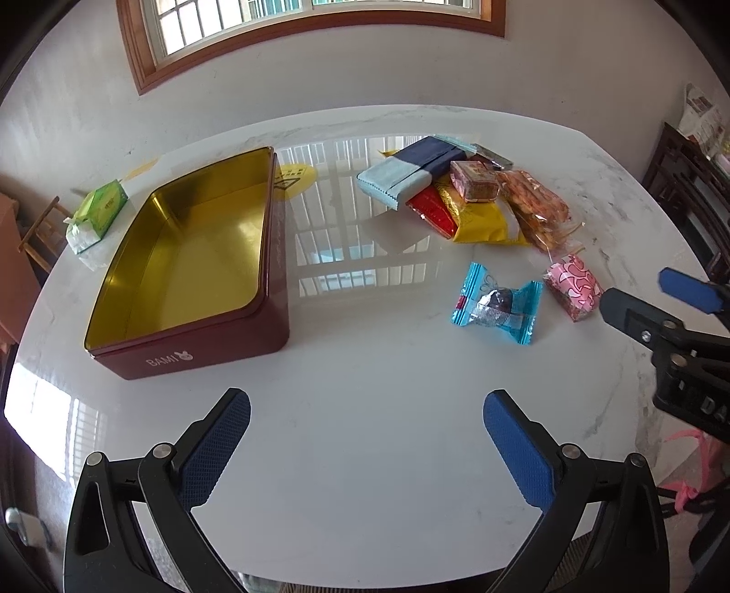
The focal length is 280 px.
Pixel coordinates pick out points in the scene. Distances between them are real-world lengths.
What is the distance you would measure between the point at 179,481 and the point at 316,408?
113 millimetres

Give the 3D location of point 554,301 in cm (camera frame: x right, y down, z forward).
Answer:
(15.1, -0.5, 19.0)

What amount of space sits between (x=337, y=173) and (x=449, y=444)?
0.998 feet

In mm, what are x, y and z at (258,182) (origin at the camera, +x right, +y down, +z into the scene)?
(-131, -154, 300)

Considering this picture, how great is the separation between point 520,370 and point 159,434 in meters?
0.260

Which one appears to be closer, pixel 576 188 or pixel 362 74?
pixel 576 188

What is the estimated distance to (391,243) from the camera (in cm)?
23.3

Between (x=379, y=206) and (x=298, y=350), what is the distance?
0.530 ft

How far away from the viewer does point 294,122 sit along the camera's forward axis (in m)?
0.448

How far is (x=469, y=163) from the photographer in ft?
0.722

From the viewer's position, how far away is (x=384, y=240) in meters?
0.235

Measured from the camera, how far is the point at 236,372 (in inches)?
6.95

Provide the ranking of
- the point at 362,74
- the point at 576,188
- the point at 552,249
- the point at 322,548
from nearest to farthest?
1. the point at 322,548
2. the point at 552,249
3. the point at 576,188
4. the point at 362,74

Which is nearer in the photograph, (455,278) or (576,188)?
(455,278)

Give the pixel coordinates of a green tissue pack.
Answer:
(97,210)

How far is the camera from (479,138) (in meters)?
0.365

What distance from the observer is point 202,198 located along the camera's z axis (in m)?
0.292

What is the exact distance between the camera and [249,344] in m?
0.167

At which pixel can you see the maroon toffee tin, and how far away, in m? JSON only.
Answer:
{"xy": [191, 351], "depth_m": 0.158}
